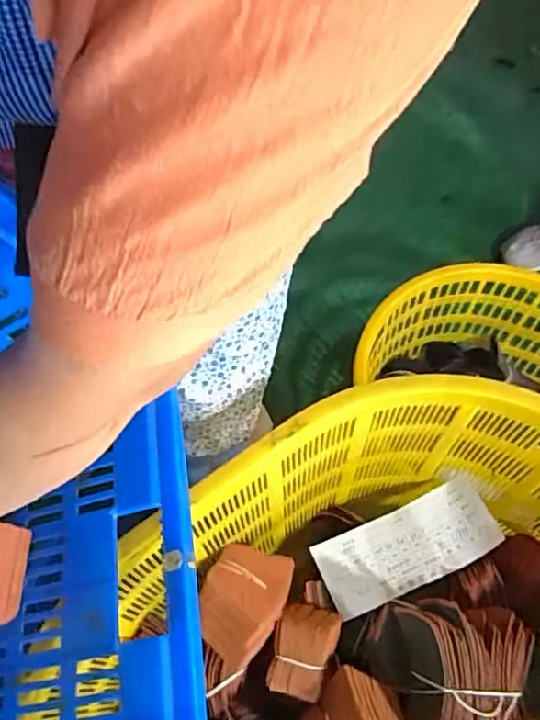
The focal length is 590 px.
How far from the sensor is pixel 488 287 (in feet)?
3.689

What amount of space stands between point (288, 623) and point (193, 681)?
0.656 feet

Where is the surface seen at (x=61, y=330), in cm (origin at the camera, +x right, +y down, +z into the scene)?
(-7.9, -0.9, 22.7)

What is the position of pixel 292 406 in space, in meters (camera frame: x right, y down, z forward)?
(0.048, 0.116, 1.315)

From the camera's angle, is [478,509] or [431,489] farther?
[431,489]

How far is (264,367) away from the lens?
615 mm

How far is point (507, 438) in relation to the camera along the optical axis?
0.618 metres

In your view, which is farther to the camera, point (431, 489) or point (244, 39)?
point (431, 489)

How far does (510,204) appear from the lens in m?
1.463

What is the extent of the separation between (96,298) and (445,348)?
108.7 cm

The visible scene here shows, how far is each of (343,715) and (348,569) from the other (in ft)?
0.571

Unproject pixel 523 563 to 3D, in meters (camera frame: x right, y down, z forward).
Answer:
(0.294, 0.242, 0.670)

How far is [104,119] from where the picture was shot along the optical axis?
0.578 ft

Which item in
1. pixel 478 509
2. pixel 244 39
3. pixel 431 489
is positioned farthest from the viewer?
pixel 431 489

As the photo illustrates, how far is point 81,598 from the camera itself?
458mm

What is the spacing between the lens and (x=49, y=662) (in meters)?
0.455

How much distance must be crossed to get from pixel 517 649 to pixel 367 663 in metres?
0.159

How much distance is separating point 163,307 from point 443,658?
490 millimetres

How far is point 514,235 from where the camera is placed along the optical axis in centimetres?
144.6

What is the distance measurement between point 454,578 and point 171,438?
1.255 feet

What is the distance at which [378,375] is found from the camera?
1175 millimetres

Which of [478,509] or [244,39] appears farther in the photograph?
[478,509]

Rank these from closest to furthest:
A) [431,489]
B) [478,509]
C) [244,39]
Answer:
[244,39], [478,509], [431,489]
